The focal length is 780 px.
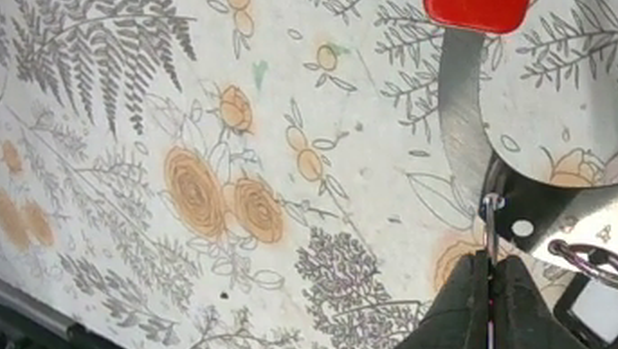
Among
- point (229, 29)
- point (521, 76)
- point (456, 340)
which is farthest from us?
point (229, 29)

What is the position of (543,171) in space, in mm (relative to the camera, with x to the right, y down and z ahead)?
(61, -1, 197)

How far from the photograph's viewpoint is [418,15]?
8.33 inches

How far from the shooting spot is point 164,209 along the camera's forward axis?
361 millimetres

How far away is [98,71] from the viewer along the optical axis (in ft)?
1.180

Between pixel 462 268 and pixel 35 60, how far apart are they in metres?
0.316

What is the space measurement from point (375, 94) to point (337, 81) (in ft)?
0.052

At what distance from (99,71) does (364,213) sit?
6.06 inches

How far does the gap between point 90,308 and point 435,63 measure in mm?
316

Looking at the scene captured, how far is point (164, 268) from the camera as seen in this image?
38.3cm

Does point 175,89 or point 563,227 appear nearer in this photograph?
point 563,227

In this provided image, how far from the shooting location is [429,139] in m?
0.225

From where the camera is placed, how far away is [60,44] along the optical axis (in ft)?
1.236

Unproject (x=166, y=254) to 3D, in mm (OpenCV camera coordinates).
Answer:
(-61, 36, 376)

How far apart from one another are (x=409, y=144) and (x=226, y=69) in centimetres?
8.5

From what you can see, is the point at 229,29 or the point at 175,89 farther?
the point at 175,89

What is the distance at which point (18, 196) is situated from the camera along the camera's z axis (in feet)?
1.588

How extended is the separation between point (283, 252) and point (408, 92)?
10.1 cm

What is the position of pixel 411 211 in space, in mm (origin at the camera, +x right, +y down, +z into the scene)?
(32, 11, 242)

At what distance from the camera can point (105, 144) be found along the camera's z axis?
381 mm

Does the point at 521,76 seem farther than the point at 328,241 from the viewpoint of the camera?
No

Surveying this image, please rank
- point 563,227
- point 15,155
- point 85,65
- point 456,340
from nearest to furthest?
1. point 456,340
2. point 563,227
3. point 85,65
4. point 15,155

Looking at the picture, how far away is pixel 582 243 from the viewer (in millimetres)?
142
